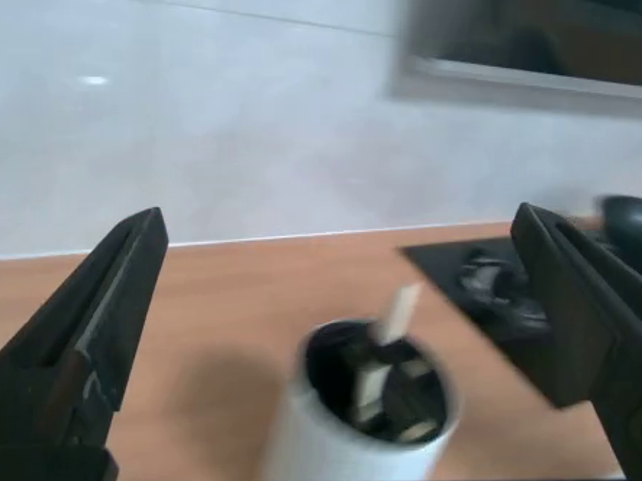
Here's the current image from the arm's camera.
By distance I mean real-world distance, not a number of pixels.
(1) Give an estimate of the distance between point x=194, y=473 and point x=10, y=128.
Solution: approximately 55.4 centimeters
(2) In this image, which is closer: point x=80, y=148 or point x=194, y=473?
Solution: point x=194, y=473
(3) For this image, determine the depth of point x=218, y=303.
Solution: approximately 77.9 centimeters
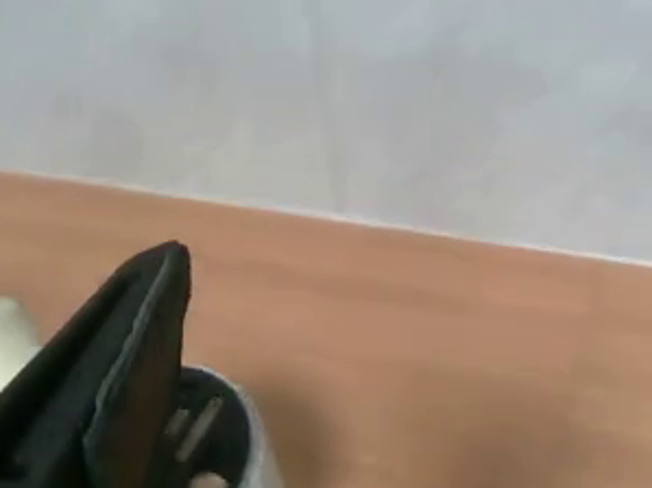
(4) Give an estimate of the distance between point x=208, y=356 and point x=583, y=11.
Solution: approximately 51.4 centimeters
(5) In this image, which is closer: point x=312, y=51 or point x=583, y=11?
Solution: point x=583, y=11
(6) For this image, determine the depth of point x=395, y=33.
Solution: approximately 76.9 centimeters
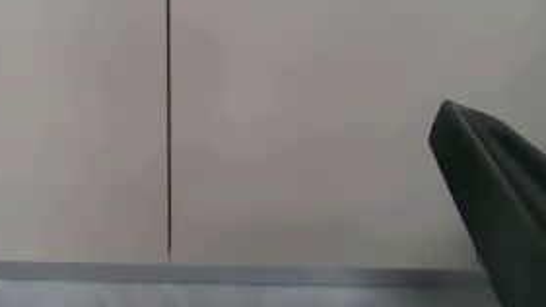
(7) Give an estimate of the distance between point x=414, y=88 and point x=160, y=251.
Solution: approximately 36.5 centimeters
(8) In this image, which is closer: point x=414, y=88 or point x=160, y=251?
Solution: point x=414, y=88
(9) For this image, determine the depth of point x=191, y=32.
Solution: approximately 57.5 centimeters
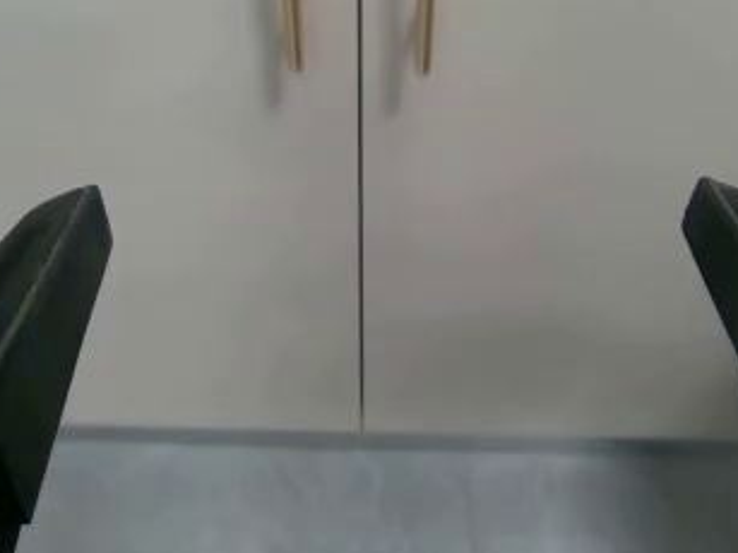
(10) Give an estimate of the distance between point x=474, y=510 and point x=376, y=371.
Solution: approximately 27.2 centimeters
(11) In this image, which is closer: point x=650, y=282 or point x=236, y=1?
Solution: point x=236, y=1
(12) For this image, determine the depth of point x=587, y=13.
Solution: approximately 52.4 centimeters
